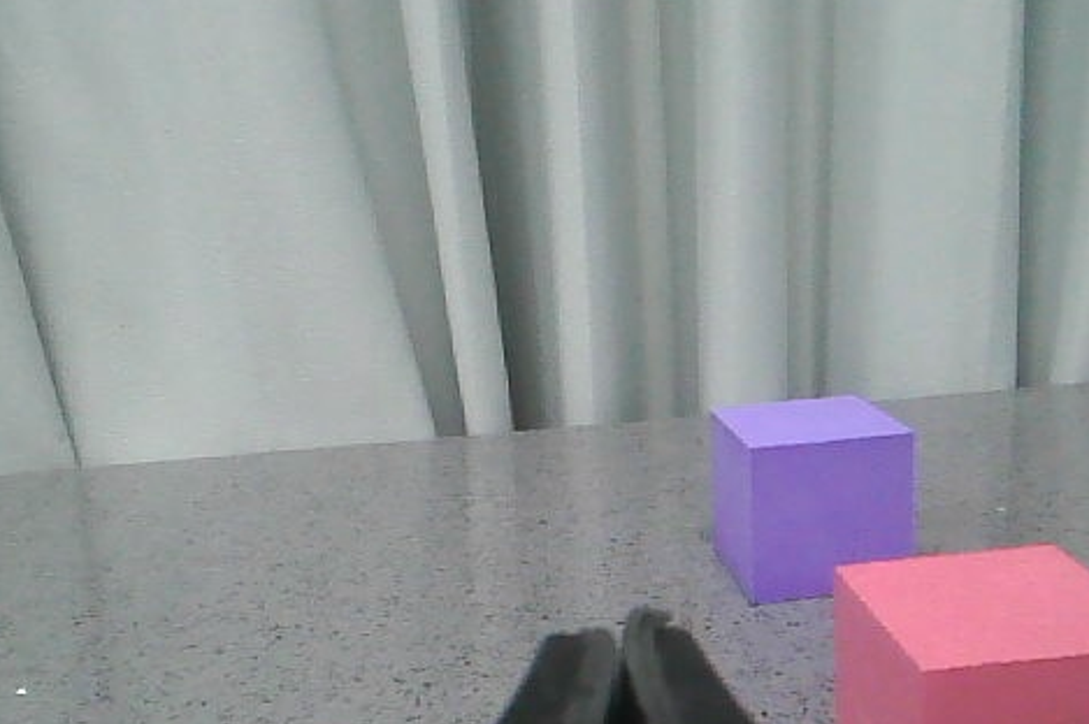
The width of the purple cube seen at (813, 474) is 7 cm.
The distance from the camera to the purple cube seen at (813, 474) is 40 cm.
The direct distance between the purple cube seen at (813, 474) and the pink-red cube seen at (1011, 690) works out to 17 cm.
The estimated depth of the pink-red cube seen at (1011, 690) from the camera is 24 cm.
